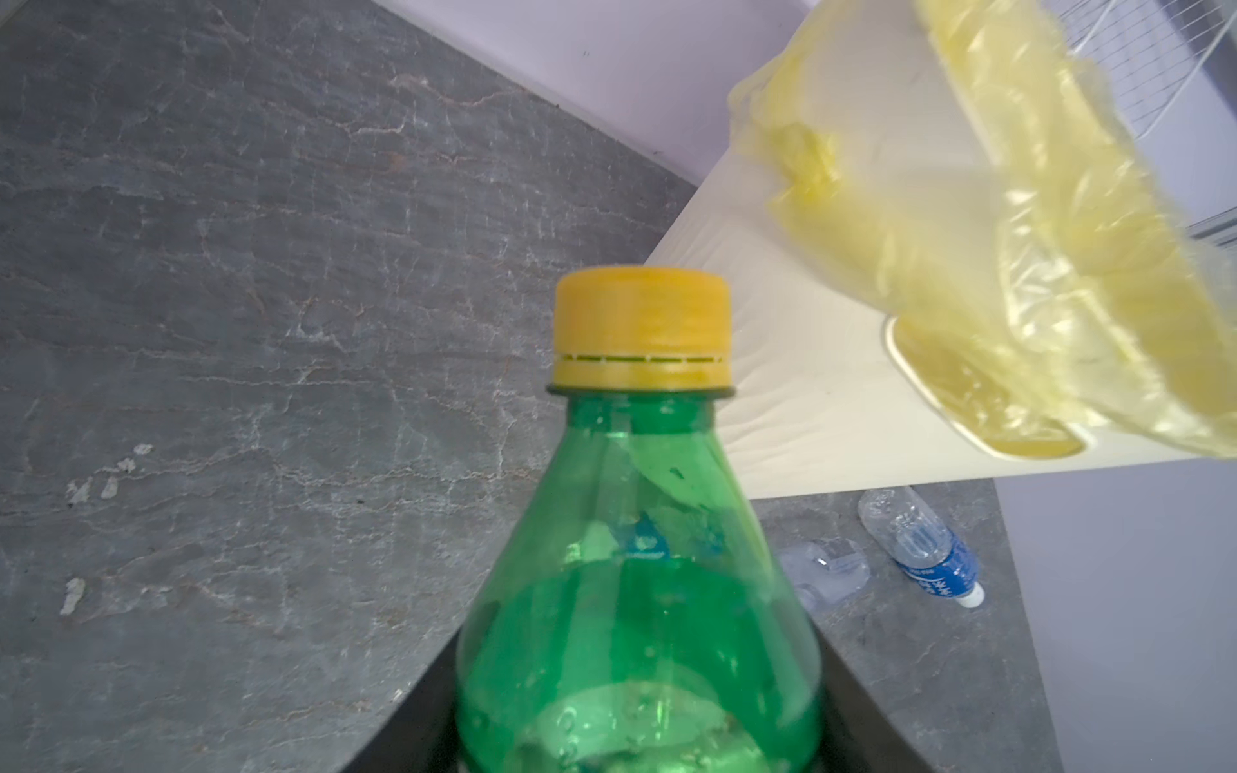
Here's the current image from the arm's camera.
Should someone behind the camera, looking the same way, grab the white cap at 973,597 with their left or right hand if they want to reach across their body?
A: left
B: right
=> A
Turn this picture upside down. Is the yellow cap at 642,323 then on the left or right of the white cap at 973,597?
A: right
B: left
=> A
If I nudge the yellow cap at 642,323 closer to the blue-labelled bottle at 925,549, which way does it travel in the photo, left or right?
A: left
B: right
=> B
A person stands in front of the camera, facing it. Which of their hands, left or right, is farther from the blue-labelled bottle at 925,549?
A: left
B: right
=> B
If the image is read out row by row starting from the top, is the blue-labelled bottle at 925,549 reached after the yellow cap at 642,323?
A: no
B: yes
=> B
